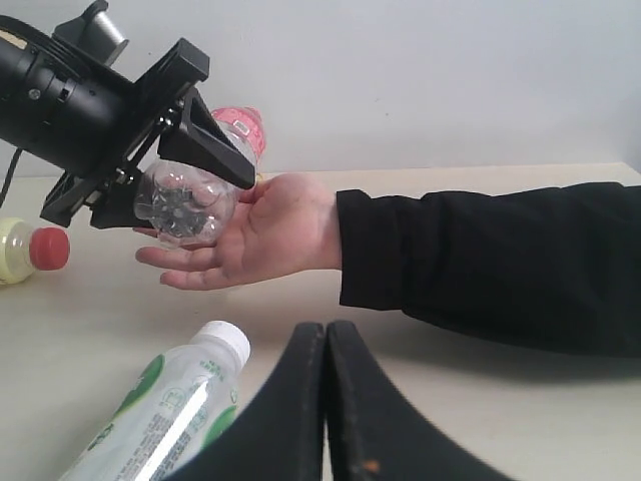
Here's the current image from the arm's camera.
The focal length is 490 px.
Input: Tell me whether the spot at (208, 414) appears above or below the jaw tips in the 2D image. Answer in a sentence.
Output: The spot at (208, 414) appears below the jaw tips in the 2D image.
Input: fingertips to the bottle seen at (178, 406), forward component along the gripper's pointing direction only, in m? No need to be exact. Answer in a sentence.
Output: In the gripper's forward direction, the gap from the tips to the bottle seen at (178, 406) measures 0.11m.
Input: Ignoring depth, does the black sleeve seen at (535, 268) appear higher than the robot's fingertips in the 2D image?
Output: Yes.
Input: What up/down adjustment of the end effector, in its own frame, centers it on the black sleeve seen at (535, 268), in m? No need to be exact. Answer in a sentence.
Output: The TCP, moving up or down in the gripper's own frame to center on the black sleeve seen at (535, 268), needs to go 0.07m down.
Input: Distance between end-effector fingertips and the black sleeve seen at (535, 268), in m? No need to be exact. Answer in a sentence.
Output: Measured at the fingertips, my distance to the black sleeve seen at (535, 268) is 0.24m.
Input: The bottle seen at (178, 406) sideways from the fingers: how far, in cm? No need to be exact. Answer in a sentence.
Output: The lateral move that lines the hand up with the bottle seen at (178, 406) is 7cm to the left.
